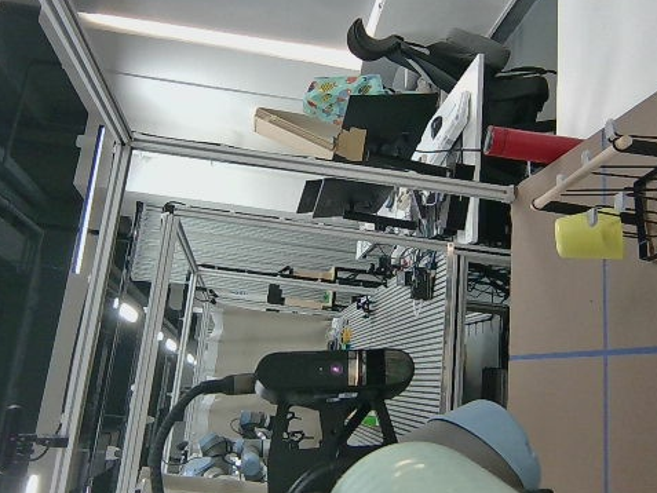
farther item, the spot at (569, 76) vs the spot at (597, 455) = the spot at (569, 76)
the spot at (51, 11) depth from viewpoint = 3.0 feet
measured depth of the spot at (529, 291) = 4.5 feet
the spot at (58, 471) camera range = 4.2 feet
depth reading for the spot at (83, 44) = 3.4 feet
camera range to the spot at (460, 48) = 8.7 feet
